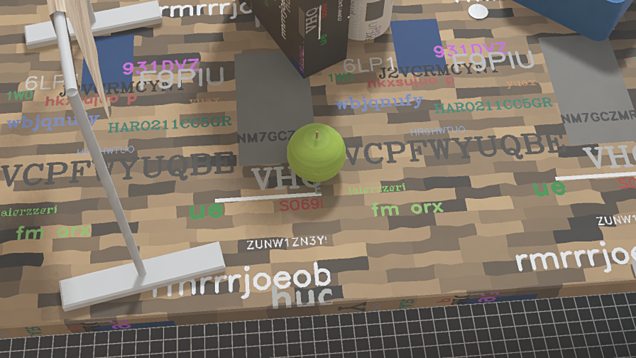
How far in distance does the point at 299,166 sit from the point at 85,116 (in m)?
0.30

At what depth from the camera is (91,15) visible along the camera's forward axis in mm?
955

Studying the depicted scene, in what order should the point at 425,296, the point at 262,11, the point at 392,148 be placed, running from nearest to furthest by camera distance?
the point at 425,296, the point at 392,148, the point at 262,11

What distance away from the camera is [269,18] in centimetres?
95.1

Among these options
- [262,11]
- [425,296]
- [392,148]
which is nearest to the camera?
[425,296]

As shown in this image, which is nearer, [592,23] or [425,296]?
[425,296]

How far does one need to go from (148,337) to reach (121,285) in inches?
35.18

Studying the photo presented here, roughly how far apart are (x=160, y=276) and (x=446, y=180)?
317mm

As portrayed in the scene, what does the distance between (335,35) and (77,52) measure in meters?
0.31

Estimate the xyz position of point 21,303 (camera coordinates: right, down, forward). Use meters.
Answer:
(-0.289, 0.122, 0.793)

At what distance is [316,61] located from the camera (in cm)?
93.0

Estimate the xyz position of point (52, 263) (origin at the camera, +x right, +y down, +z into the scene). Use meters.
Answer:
(-0.267, 0.085, 0.816)

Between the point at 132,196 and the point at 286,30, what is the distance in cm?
25.4

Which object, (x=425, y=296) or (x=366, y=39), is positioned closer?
(x=425, y=296)

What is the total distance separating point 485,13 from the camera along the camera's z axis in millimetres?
1000

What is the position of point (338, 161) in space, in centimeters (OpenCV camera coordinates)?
(2.1, -1.8, 83.8)

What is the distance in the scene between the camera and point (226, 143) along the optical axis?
89.5 cm

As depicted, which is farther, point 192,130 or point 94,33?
point 94,33

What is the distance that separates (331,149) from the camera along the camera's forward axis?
83.1 centimetres

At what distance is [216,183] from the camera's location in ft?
2.85

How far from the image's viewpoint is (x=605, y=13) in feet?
3.10

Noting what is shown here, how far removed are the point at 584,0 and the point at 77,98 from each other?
2.091 ft

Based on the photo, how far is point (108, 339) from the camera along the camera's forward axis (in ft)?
5.39
